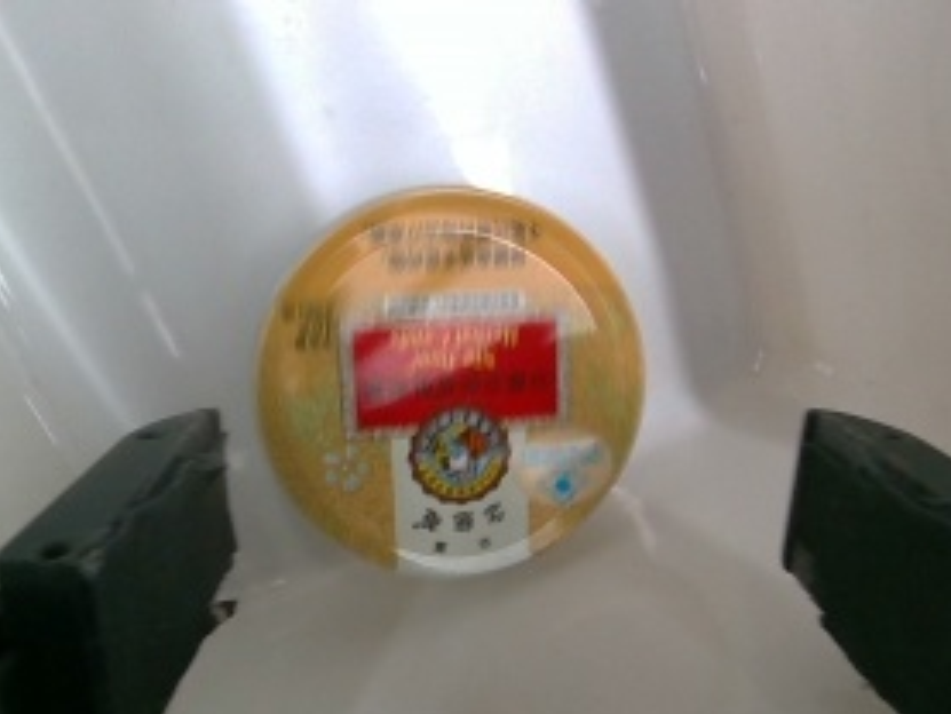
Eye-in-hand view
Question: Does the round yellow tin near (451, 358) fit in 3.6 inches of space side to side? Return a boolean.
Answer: True

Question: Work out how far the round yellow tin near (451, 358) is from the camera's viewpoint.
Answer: ~0.130 metres.

